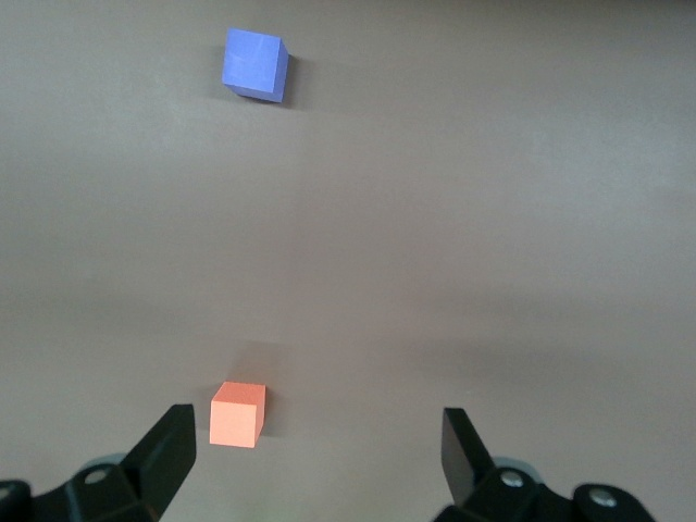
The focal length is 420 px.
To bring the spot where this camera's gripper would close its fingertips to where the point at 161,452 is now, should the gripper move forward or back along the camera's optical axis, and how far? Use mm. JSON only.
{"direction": "back", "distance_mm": 42}

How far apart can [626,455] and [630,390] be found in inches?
4.09

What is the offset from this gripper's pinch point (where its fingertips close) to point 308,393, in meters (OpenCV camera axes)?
(-0.051, 0.129, 0.445)

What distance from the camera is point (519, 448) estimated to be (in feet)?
2.05

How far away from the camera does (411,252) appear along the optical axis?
1.871 ft

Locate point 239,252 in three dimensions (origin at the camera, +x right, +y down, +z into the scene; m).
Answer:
(-0.151, -0.013, 0.571)

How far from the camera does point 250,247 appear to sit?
22.42 inches

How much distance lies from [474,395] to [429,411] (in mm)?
70

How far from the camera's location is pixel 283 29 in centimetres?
51.9

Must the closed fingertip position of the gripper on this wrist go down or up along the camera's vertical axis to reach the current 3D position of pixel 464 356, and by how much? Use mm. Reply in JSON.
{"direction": "down", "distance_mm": 73}

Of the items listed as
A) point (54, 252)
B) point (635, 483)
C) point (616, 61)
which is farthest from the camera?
point (635, 483)

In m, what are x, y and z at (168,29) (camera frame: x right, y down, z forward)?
(-0.228, -0.290, 0.519)

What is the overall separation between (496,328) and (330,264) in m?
0.25

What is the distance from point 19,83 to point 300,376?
531 mm

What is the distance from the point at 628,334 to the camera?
0.59 metres

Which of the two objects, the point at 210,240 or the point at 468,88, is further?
the point at 210,240

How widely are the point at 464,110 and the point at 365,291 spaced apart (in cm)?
27.0

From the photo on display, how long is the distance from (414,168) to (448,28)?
0.17 m

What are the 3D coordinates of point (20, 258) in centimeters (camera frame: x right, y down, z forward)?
(-45.5, -0.6, 57.3)

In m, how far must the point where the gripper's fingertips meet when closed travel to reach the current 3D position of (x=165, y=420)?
0.06

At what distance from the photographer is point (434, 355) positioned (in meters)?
0.60

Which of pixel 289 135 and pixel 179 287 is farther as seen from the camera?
pixel 179 287

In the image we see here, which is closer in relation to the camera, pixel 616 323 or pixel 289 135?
pixel 289 135

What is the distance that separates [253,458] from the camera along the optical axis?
63.0cm

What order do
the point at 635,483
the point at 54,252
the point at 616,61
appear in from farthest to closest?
the point at 635,483, the point at 54,252, the point at 616,61

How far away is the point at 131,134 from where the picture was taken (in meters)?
0.54

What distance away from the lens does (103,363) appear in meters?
0.60
